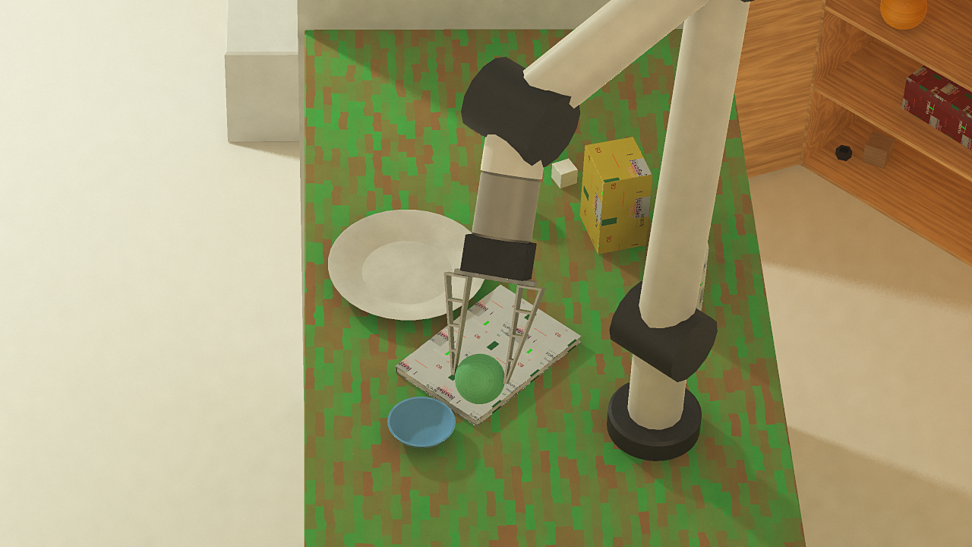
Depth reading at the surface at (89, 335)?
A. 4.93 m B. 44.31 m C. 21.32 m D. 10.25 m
A. 4.93 m

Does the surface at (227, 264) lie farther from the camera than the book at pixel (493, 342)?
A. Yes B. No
A. Yes

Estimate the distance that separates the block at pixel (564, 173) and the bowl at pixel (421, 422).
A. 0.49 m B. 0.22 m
A. 0.49 m

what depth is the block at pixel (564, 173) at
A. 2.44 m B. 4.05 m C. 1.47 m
B. 4.05 m

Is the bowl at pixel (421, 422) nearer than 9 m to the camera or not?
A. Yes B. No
A. Yes

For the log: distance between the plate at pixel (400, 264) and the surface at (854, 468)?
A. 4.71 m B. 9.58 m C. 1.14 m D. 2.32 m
C. 1.14 m

